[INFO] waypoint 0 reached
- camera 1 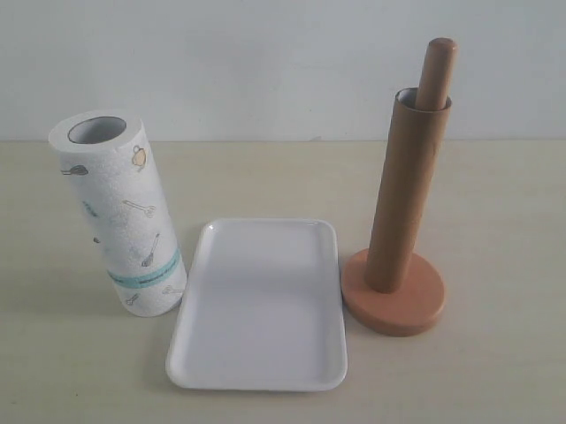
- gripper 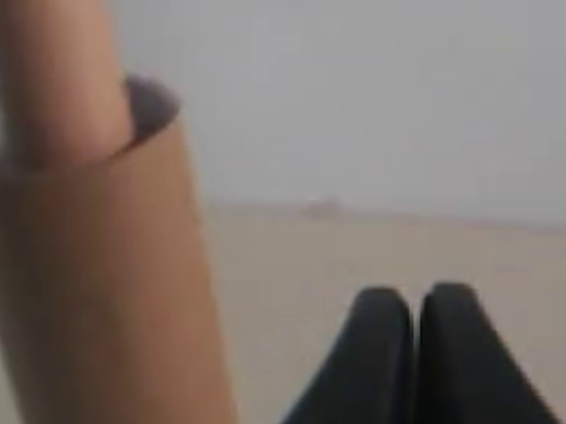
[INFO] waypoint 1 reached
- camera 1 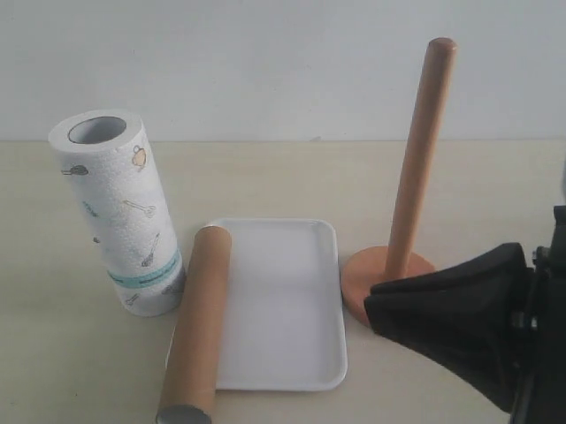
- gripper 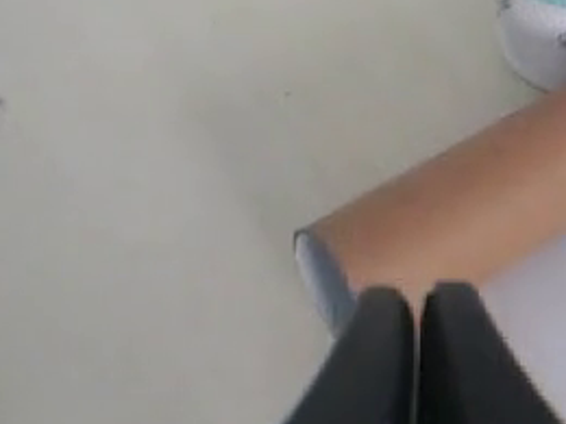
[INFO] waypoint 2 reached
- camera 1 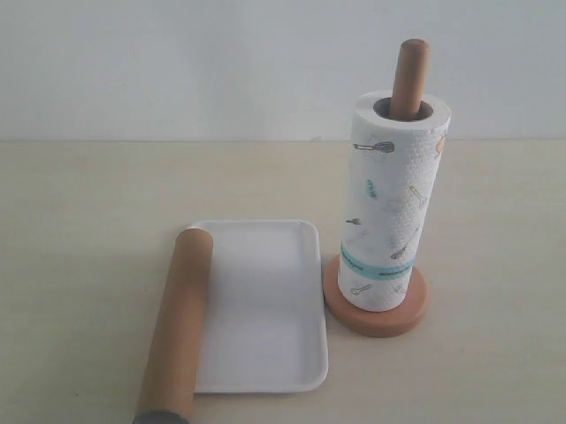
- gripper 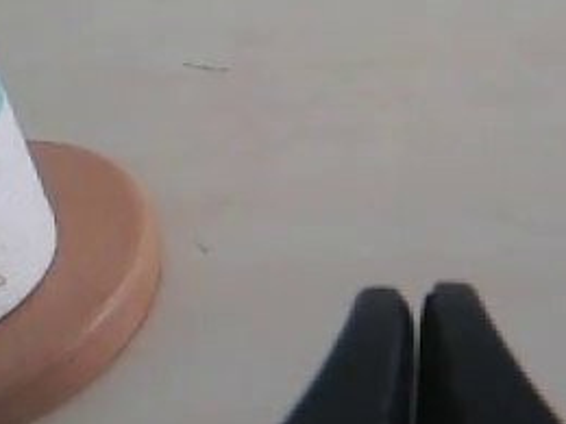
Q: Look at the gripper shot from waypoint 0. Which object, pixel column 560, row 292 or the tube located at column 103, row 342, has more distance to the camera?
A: The farther one is pixel column 560, row 292.
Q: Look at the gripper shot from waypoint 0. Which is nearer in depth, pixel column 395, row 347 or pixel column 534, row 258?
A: Looks like pixel column 395, row 347.
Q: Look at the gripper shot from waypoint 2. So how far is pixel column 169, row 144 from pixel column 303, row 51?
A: I get 3 inches.
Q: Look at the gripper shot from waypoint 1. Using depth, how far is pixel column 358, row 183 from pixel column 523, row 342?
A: approx 4 inches
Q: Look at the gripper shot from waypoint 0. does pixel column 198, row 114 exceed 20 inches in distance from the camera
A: yes
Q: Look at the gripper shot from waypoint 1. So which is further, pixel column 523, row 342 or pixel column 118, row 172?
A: It's pixel column 118, row 172.
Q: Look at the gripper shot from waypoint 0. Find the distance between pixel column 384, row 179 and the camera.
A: 26 inches, roughly.
